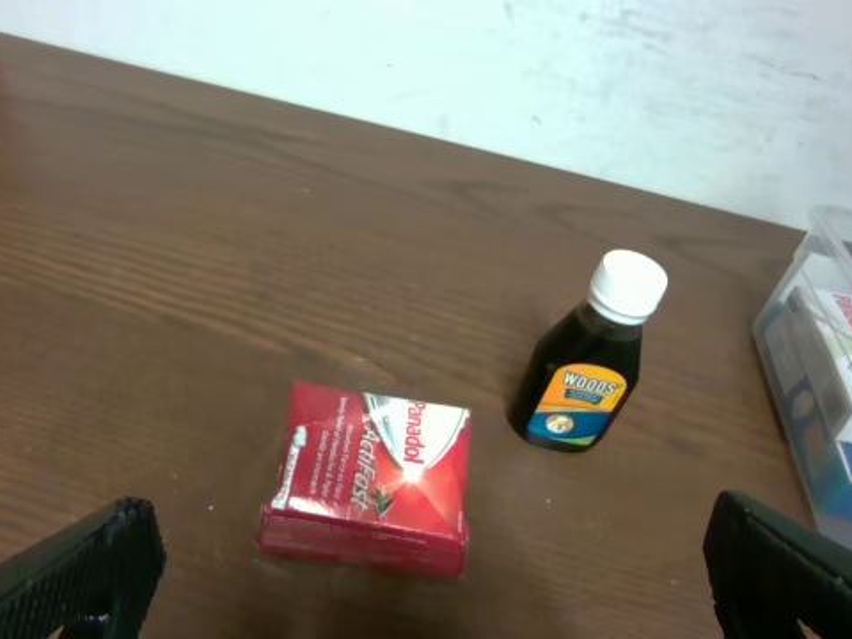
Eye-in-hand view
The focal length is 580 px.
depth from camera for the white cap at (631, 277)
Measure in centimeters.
Roughly 25.1 cm
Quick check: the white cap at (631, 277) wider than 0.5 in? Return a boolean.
True
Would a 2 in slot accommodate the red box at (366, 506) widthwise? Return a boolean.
False
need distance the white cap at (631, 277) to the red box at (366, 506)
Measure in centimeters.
Roughly 14.8 cm
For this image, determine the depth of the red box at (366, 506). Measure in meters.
Roughly 0.231 m
